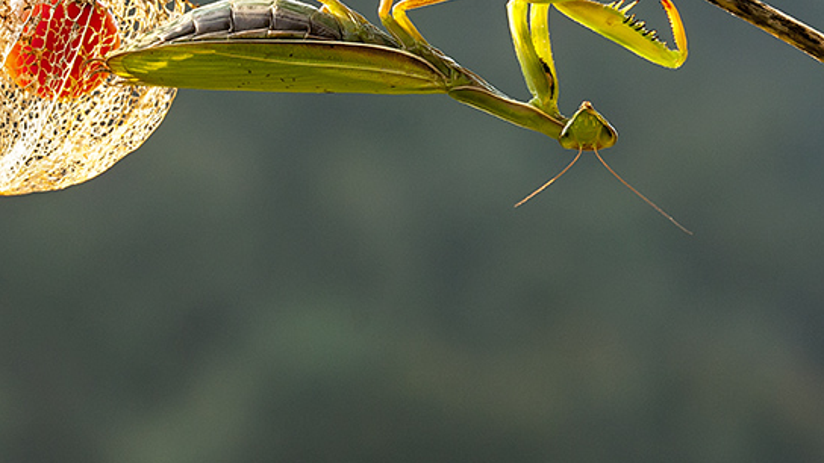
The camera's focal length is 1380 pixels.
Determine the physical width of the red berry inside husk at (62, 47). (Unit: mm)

Roughly 14 mm

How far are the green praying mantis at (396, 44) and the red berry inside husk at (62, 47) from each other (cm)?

Roughly 4.3 cm

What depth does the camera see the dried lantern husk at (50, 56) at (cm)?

Roughly 17.8 cm

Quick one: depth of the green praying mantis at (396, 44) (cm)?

Roughly 17.8 cm

